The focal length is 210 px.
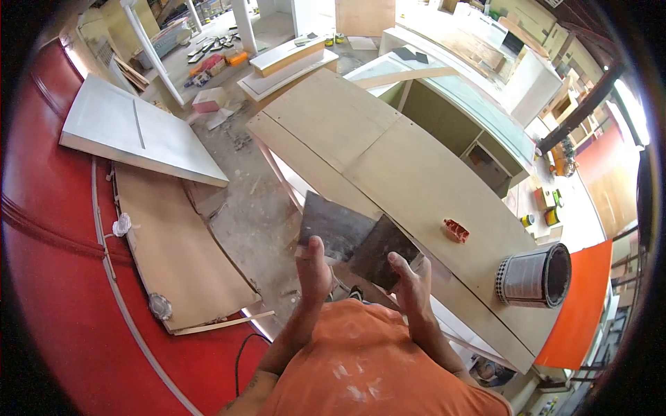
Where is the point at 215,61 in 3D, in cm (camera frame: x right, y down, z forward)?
(-202.8, -245.8, 278.7)

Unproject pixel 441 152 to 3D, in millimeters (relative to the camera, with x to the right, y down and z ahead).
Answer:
(331, -139, 561)

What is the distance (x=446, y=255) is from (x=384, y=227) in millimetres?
276

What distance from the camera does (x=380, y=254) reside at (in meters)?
0.334

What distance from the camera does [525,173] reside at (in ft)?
4.517

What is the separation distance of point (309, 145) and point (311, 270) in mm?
386

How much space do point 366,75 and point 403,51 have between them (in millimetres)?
759

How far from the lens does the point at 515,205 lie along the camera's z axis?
7.167ft

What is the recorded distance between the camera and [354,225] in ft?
1.085

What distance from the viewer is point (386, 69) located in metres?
1.710

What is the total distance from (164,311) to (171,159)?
1.320 meters

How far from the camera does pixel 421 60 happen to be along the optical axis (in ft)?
5.972

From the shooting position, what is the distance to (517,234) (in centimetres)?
47.3

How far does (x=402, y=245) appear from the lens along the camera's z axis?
0.329 meters

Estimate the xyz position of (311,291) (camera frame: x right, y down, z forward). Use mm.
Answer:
(-31, 151, 326)

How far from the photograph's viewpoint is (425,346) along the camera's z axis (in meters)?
0.296
